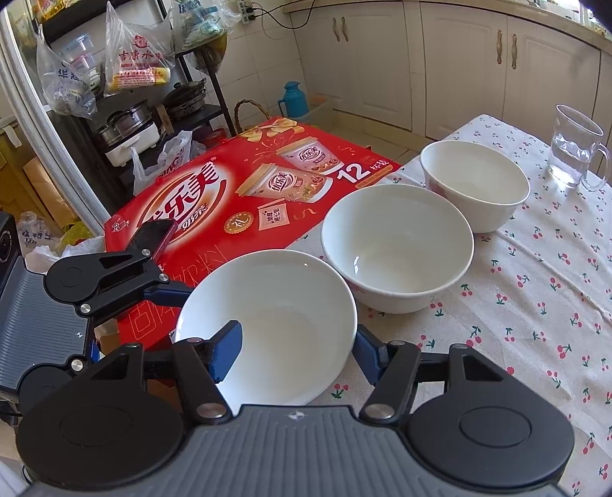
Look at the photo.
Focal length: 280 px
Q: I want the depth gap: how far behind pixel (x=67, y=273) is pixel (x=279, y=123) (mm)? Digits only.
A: 378
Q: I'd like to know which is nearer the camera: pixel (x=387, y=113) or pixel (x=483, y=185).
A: pixel (x=483, y=185)
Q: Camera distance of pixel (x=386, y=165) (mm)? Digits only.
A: 372
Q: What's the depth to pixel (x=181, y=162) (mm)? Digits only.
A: 889
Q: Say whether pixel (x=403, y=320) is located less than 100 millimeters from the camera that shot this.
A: Nope
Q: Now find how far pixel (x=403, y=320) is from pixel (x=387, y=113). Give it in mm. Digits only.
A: 1420
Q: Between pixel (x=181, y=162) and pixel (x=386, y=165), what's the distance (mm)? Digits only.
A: 769
